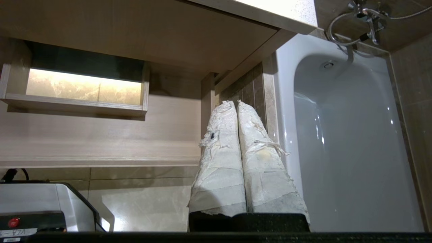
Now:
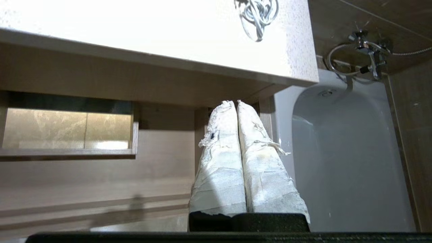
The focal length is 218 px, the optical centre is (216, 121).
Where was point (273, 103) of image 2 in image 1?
[275, 61]
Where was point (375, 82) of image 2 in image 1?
[376, 57]
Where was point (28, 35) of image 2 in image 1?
out of view
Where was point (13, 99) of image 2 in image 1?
[35, 57]
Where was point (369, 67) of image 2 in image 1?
[368, 34]
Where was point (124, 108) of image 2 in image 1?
[134, 72]
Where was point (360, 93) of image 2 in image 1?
[361, 65]
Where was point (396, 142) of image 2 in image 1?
[397, 116]
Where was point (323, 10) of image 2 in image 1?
out of view
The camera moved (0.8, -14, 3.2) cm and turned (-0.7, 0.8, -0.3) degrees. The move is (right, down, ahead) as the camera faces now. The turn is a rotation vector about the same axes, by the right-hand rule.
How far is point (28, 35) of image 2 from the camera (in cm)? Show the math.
Match in image 1: out of view, so can't triangulate
Depth by eye ≈ 29.3 cm
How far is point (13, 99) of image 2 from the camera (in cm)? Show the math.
Match in image 1: (35, 57)
Lens distortion: small
Corrected for the turn = (35, 57) rotated by (0.7, -0.8, 0.3) degrees = (29, 52)
Shift in y = 52 - 99 = -47 px
Pixels from centre = 52 - 121 = -69 px
Depth = (focal length * move down - pixels from centre * move ahead) / shift = (218 * (-14) - (-69) * 3.2) / (-47) = (-3052 - (-220.8)) / (-47) = -2831.2 / (-47) = 60.2 cm
